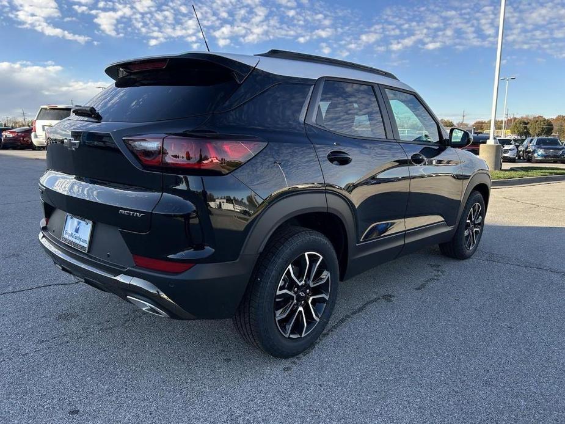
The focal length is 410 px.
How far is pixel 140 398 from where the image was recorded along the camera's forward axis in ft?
7.16

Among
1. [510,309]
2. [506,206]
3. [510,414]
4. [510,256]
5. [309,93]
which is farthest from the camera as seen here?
[506,206]

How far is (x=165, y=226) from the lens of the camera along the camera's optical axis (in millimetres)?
2051

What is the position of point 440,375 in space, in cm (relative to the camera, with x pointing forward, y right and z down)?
(247, 94, 97)

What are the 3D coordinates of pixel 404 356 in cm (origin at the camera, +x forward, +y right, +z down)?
(266, 78, 93)

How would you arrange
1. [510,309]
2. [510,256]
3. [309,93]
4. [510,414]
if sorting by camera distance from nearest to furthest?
[510,414] < [309,93] < [510,309] < [510,256]

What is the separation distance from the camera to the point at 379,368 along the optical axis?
252 centimetres

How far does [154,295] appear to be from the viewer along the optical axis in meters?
2.13

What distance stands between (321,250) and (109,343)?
1516mm

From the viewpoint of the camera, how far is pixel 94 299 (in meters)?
3.34

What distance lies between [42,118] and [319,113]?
16.8 meters

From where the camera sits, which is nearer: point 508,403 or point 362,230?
point 508,403

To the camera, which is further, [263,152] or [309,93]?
[309,93]

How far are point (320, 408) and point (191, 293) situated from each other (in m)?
0.90

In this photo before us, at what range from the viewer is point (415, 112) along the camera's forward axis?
3.78 m

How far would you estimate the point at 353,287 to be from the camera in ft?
12.5

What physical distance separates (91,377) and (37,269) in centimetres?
206

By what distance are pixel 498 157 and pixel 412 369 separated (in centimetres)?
1427

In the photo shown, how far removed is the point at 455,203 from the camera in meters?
4.18

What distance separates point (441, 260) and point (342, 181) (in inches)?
99.5

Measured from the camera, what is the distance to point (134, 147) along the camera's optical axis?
2133mm

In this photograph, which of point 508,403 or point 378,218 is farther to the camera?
point 378,218

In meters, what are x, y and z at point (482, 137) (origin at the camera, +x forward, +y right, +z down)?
(22.30, 10.76, -4.03)
